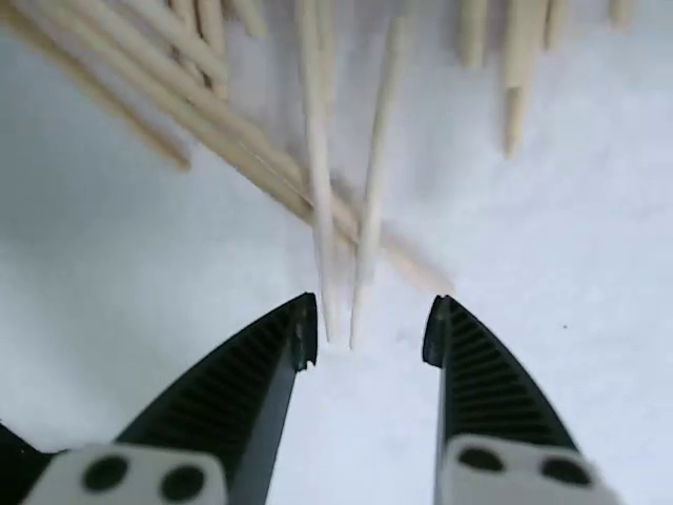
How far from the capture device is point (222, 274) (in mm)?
156

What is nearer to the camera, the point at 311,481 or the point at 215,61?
the point at 215,61

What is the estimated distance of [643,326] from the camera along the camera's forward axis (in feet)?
0.520

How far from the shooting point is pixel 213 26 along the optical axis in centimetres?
11.4

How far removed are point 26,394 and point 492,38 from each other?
209 mm

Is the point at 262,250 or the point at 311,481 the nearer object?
the point at 262,250

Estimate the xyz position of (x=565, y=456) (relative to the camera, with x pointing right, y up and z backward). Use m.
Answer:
(0.035, -0.032, -0.076)

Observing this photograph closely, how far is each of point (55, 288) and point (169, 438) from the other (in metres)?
0.105

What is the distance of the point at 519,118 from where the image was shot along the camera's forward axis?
0.124 meters

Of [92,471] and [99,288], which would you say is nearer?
[92,471]

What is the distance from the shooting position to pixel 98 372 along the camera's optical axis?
0.182 metres

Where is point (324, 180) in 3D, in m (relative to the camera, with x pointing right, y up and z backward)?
(-0.006, 0.020, -0.133)

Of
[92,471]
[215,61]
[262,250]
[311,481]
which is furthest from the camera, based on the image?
[311,481]

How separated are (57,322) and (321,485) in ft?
0.417

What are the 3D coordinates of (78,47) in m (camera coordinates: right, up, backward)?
(-0.068, 0.052, -0.121)

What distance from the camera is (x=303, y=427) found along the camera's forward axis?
19.2 centimetres

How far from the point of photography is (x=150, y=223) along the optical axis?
147 millimetres

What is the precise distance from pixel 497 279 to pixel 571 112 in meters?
0.054

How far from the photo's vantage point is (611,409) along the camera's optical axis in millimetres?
179

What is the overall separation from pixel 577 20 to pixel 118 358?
0.180 m

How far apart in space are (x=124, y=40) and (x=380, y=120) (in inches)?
2.65

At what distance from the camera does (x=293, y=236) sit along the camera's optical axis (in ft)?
0.483

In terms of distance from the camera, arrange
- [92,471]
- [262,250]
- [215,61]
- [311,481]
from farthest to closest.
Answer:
[311,481], [262,250], [215,61], [92,471]
